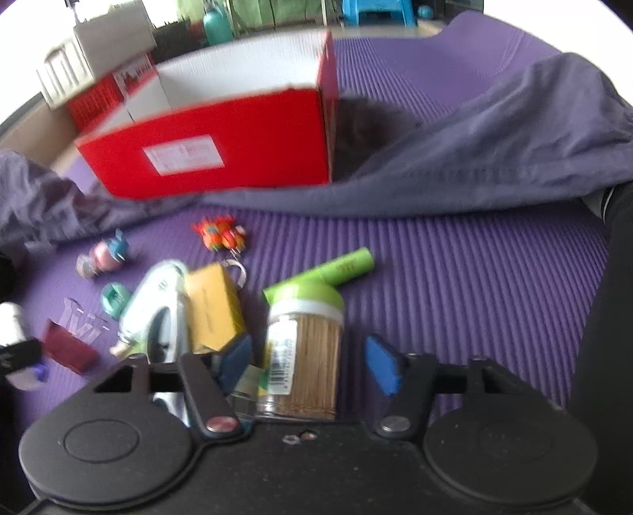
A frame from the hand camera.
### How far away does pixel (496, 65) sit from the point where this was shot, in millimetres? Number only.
442

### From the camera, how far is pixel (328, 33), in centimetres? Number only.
28

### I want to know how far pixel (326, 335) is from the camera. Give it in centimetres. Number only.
15

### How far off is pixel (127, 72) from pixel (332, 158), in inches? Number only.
37

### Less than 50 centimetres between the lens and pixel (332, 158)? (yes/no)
Yes.

